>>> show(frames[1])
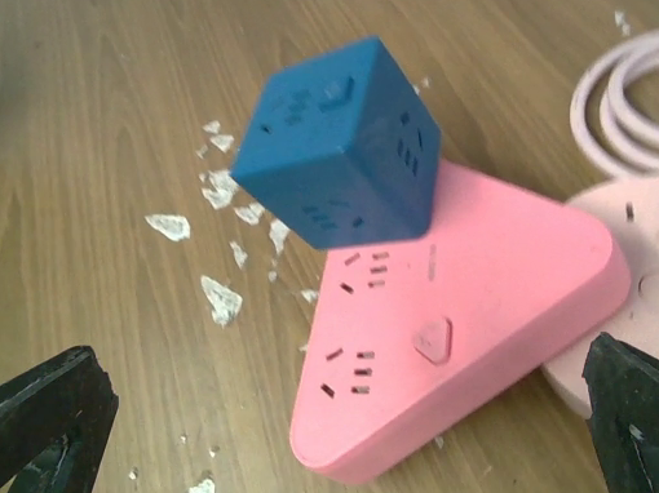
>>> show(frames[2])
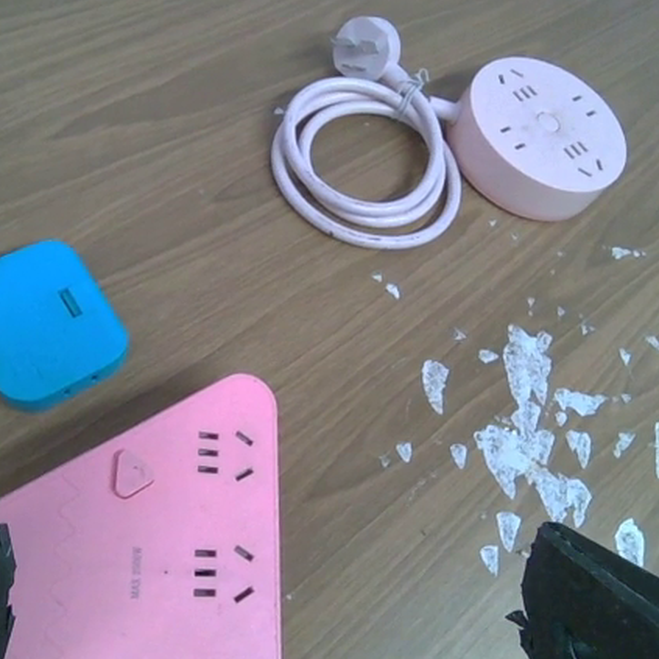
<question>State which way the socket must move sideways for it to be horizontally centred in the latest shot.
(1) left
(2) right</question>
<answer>(1) left</answer>
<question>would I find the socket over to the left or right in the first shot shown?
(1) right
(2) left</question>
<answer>(1) right</answer>
